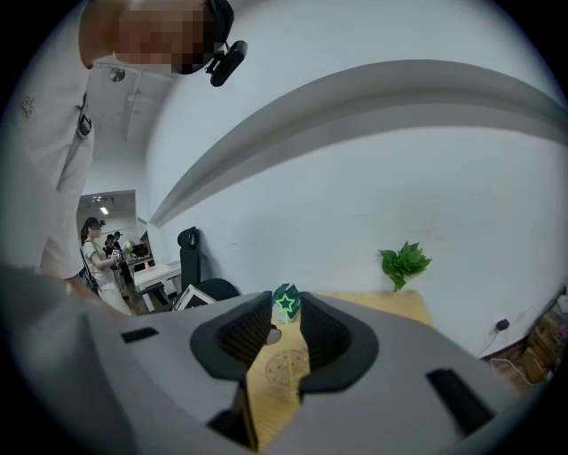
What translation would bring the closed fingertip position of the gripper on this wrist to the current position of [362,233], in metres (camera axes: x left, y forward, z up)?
(-0.294, 0.348, 0.027)

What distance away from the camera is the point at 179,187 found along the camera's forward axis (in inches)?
36.75

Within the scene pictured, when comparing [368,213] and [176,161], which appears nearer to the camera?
[368,213]

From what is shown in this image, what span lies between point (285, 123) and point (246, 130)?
17.3cm

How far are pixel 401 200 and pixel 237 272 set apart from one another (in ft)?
3.172

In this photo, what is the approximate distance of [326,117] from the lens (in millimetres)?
437

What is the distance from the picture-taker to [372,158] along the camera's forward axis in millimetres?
394

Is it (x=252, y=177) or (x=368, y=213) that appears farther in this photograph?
(x=252, y=177)

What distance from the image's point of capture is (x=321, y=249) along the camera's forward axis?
543 mm

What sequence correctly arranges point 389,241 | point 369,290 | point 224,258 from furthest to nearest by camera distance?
point 224,258 → point 369,290 → point 389,241

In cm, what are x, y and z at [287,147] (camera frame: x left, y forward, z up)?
(-0.9, 54.1, 35.0)

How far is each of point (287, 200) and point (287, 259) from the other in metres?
0.282

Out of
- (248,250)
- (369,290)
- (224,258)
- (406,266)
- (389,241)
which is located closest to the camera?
(406,266)

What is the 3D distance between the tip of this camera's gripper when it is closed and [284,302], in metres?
0.406

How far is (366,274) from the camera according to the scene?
467 millimetres

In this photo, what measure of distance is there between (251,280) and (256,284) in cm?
4.0

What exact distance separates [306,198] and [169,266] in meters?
1.899

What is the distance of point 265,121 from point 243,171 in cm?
29.6

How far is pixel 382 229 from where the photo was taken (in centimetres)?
41.7

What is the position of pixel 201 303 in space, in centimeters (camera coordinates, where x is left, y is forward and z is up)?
(13.1, 17.1, -12.0)

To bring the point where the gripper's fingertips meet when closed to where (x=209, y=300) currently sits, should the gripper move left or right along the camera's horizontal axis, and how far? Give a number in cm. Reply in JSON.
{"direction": "left", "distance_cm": 11.3}

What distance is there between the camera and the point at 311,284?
59.5cm

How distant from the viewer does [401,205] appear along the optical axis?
373 millimetres

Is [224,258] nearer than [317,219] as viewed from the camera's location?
No

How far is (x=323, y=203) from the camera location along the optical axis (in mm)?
510

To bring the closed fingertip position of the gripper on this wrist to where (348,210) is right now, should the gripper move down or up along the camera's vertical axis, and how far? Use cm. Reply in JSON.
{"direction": "up", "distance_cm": 11.3}

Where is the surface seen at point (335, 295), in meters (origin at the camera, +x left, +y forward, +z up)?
(-0.215, 0.520, -0.299)
